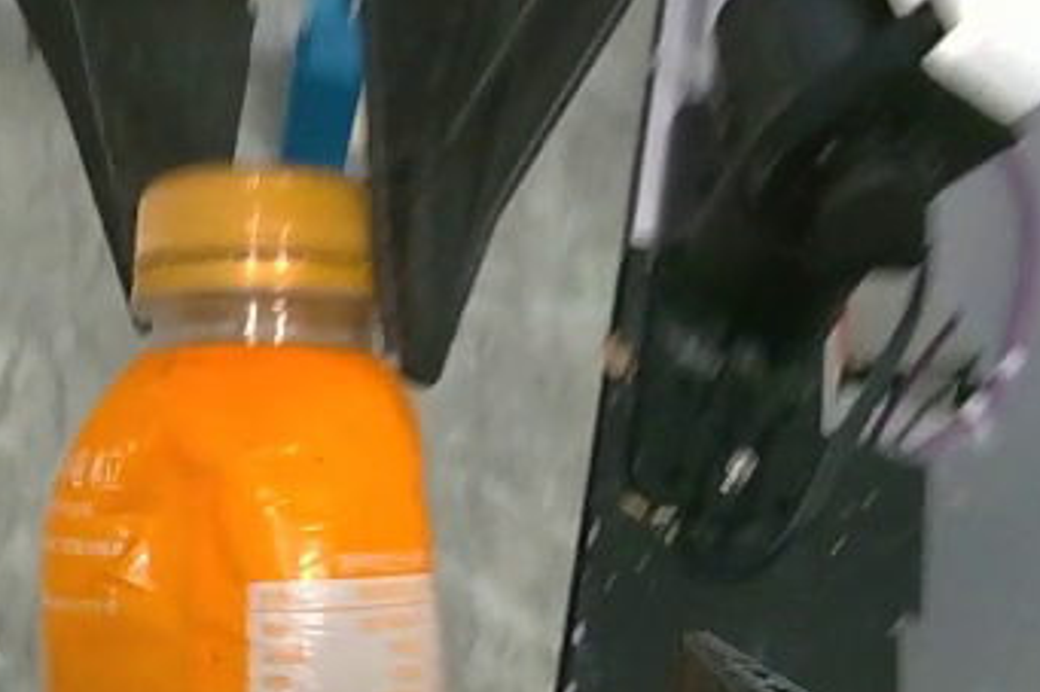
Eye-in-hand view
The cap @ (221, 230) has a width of 1.7 cm.
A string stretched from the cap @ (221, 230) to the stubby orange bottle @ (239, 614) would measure 5.3 cm.
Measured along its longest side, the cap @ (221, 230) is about 3.3 cm.
